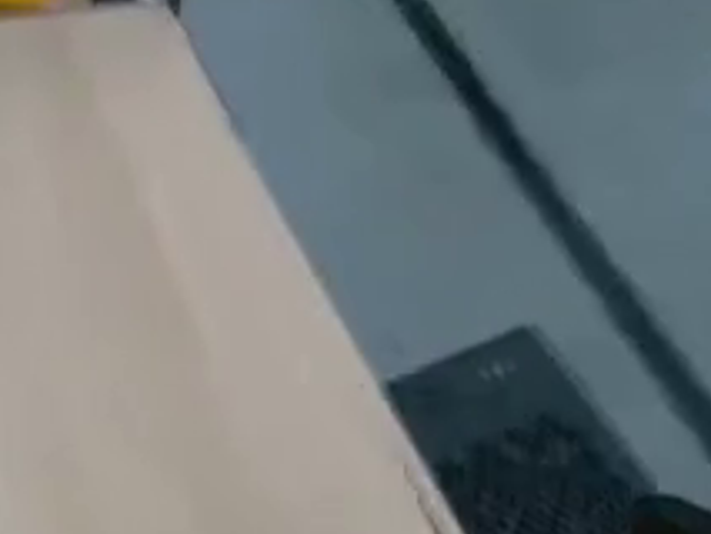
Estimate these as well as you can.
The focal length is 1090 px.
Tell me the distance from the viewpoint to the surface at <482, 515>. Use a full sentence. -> The depth at the surface at <482, 515> is 2.5ft.
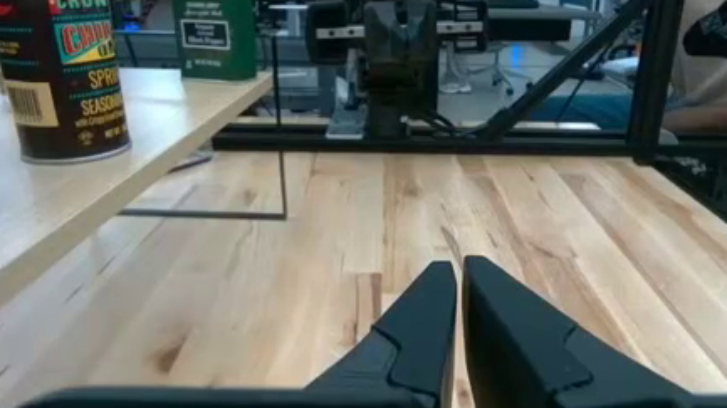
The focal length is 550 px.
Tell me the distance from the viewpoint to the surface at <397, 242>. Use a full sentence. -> The depth at the surface at <397, 242> is 1.7ft.
